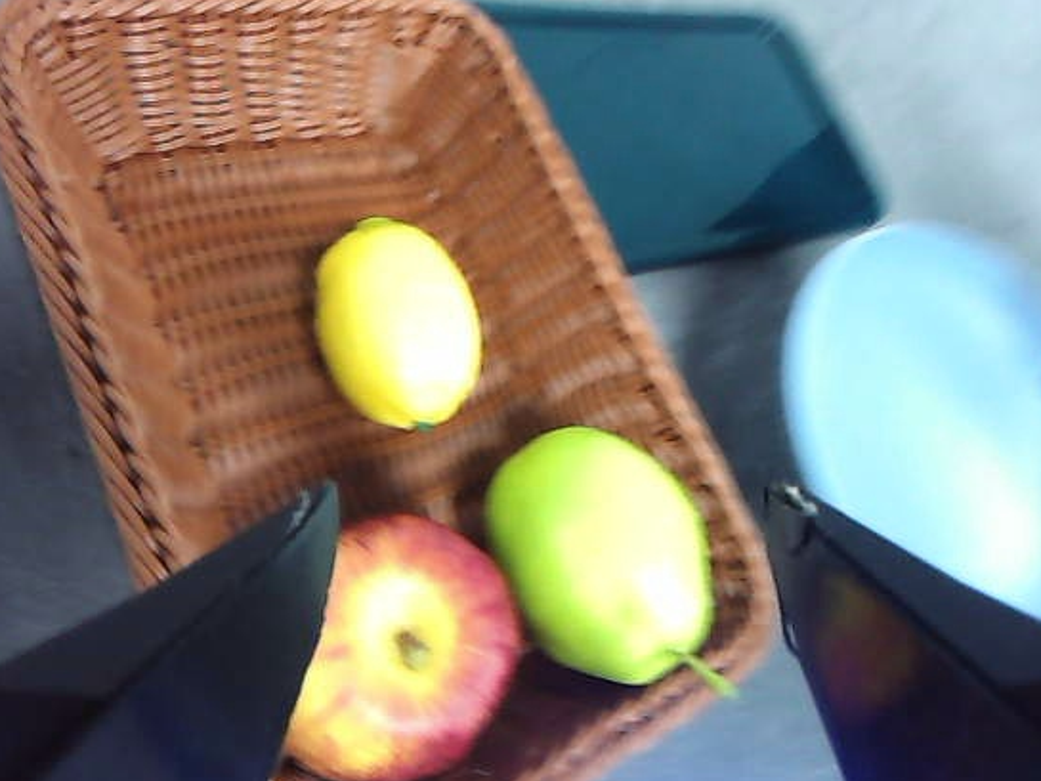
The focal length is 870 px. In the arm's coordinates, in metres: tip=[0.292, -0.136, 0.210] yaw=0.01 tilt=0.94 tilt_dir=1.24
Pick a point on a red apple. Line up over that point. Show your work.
Red apple: at (407, 650)
Going straight down, the gripper lands at: (310, 679)
Gap right in the image: about 0.014 m
Gap up in the image: about 0.000 m
Image right, in the arm's axes = (cos(yaw), sin(yaw)) = (cos(0.01), sin(0.01)) = (1.000, 0.010)
Image up, in the arm's axes = (-sin(yaw), cos(yaw)) = (-0.010, 1.000)
Move = gap right * image right + gap up * image up = 0.014 * (1.000, 0.010) + 0.000 * (-0.010, 1.000) = (0.014, 0.000) m
Goal = tip + move = (0.292, -0.136) + (0.014, 0.000) = (0.306, -0.136) m
Length of the move = sqrt(0.014^2 + 0.000^2) = 0.014 m
Lined up to begin with (within 0.02 m)? 0.014 < 0.02, so yes
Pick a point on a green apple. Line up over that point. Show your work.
Green apple: at (602, 548)
Going straight down, the gripper lands at: (310, 679)
Gap right in the image: about 0.072 m
Gap up in the image: about 0.033 m
Image right, in the arm's axes = (cos(yaw), sin(yaw)) = (cos(0.01), sin(0.01)) = (1.000, 0.010)
Image up, in the arm's axes = (-sin(yaw), cos(yaw)) = (-0.010, 1.000)
Move = gap right * image right + gap up * image up = 0.072 * (1.000, 0.010) + 0.033 * (-0.010, 1.000) = (0.072, 0.034) m
Goal = tip + move = (0.292, -0.136) + (0.072, 0.034) = (0.364, -0.102) m
Length of the move = sqrt(0.072^2 + 0.034^2) = 0.080 m
Lined up to begin with (within 0.02 m)? 0.080 >= 0.02, so no
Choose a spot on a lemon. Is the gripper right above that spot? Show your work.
Lemon: at (398, 325)
Going straight down, the gripper lands at: (310, 679)
Gap right in the image: about 0.003 m
Gap up in the image: about 0.105 m
Image right, in the arm's axes = (cos(yaw), sin(yaw)) = (cos(0.01), sin(0.01)) = (1.000, 0.010)
Image up, in the arm's axes = (-sin(yaw), cos(yaw)) = (-0.010, 1.000)
Move = gap right * image right + gap up * image up = 0.003 * (1.000, 0.010) + 0.105 * (-0.010, 1.000) = (0.002, 0.105) m
Goal = tip + move = (0.292, -0.136) + (0.002, 0.105) = (0.294, -0.031) m
Length of the move = sqrt(0.002^2 + 0.105^2) = 0.105 m
Lined up (within 0.02 m)? 0.105 >= 0.02, so no
